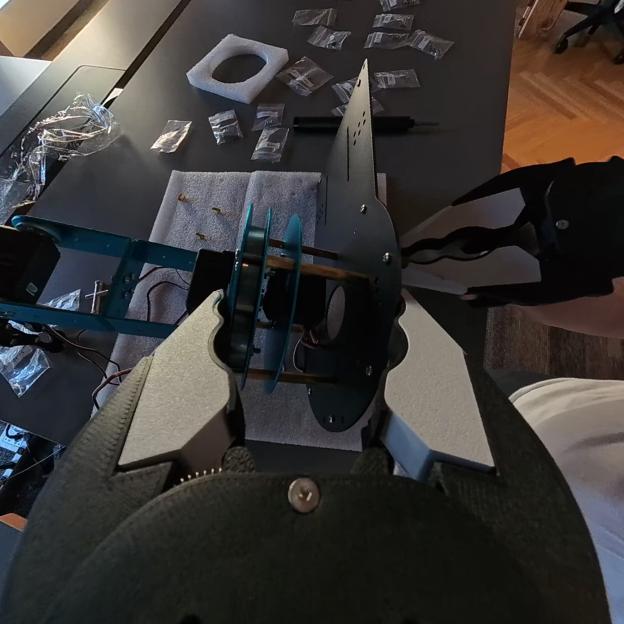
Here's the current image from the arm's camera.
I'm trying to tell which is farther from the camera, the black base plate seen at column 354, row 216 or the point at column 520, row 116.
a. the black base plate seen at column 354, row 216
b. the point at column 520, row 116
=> b. the point at column 520, row 116
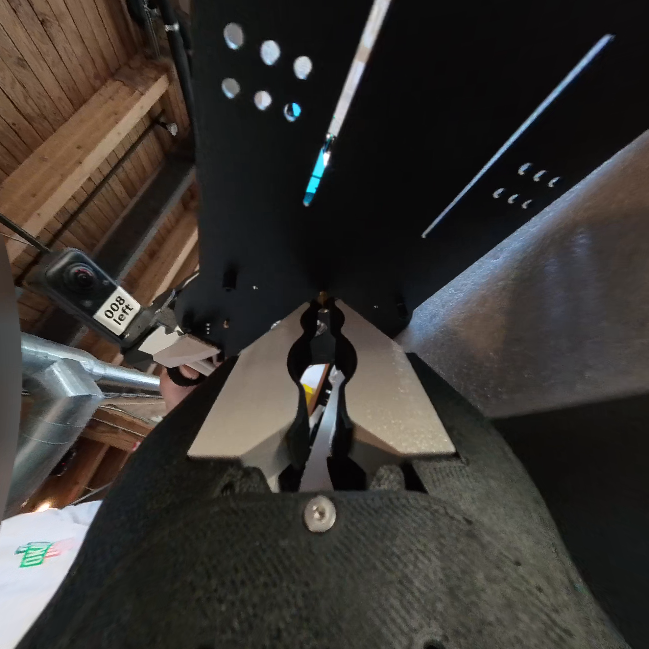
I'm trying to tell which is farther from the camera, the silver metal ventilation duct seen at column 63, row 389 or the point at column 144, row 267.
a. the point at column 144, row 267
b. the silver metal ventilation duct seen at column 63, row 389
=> a. the point at column 144, row 267
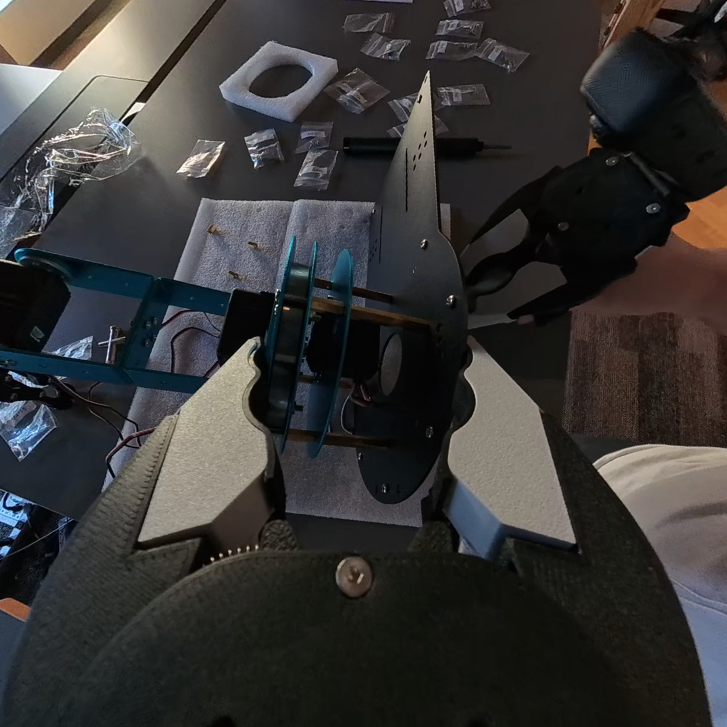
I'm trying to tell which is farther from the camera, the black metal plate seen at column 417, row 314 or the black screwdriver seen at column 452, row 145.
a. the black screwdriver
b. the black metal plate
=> a. the black screwdriver
